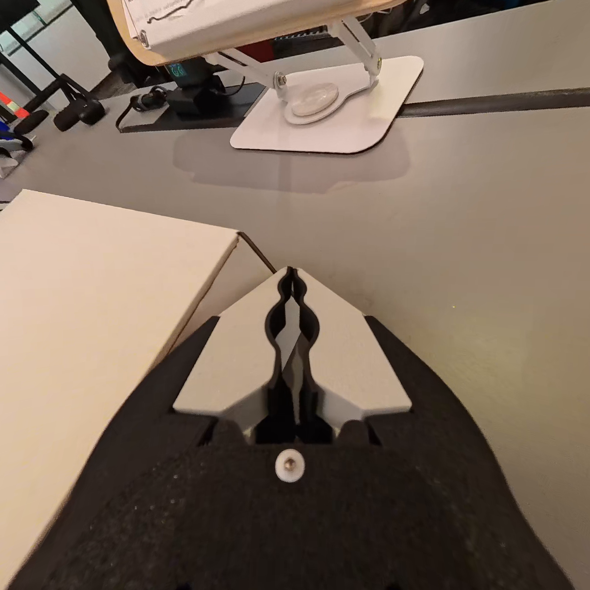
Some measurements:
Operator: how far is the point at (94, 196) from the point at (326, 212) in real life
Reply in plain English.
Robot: approx 46.1 cm
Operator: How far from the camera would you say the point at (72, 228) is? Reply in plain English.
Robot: I'd estimate 17.0 cm.
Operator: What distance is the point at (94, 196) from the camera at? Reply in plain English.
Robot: Close to 45.3 cm.
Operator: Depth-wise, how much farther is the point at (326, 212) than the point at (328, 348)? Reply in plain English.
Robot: by 16.0 cm
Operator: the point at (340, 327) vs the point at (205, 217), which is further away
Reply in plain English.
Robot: The point at (205, 217) lies farther out.
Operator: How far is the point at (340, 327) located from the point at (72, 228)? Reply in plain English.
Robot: It comes to 19.6 cm.
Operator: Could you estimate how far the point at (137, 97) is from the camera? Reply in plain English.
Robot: Estimated at 55.1 cm.
